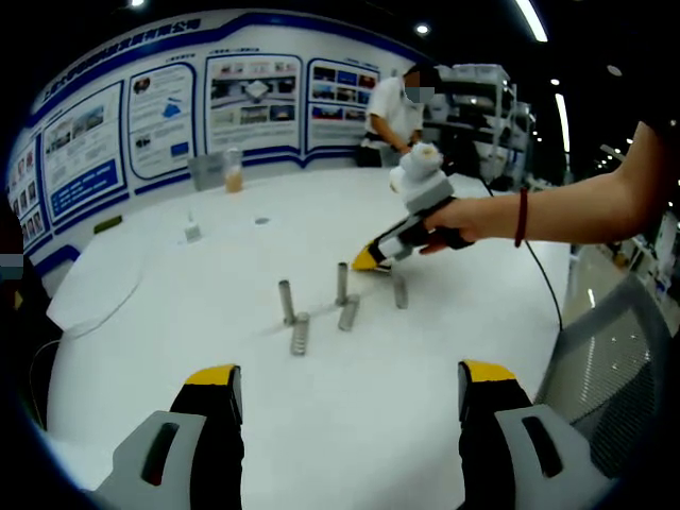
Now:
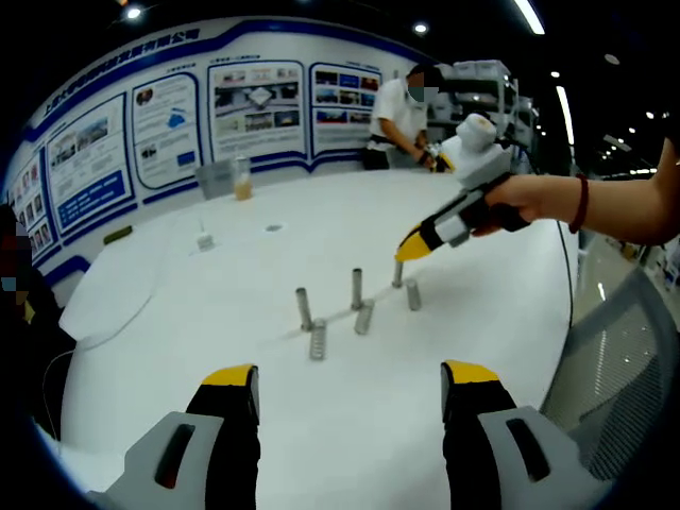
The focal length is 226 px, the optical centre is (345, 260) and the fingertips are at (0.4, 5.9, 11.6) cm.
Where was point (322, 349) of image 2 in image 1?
[305, 345]
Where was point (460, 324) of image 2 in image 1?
[447, 324]
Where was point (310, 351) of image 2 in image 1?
[292, 346]
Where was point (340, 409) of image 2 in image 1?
[322, 408]
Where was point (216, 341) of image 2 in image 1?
[199, 335]
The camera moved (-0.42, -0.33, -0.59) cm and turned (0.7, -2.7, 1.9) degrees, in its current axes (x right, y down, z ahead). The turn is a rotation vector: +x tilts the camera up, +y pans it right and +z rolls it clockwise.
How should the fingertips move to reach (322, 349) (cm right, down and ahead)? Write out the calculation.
Same point in image 1: (305, 345)
Lens distortion: small
Corrected for the turn = (305, 345) rotated by (-0.7, 2.7, -1.9) degrees = (319, 349)
Shift in x = 319 - 322 = -3 px, too small to triangulate
Depth by eye ≈ 23.4 cm
Right of the camera ≈ -2.5 cm
Down from the camera ≈ 9.9 cm
From the fingertips = (right, down, depth) - fingertips = (-2.5, 9.9, 23.4) - (0.4, 5.9, 11.6) = (-2.9, 4.0, 11.8) cm
Between the fingers? no
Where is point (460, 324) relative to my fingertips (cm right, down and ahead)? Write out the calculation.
Same point in image 1: (447, 324)
Lens distortion: too large to triangulate
Depth by eye ≈ 25.4 cm
Right of the camera ≈ 14.8 cm
Down from the camera ≈ 8.2 cm
From the fingertips = (right, down, depth) - fingertips = (14.8, 8.2, 25.4) - (0.4, 5.9, 11.6) = (14.4, 2.3, 13.8) cm
Between the fingers? no
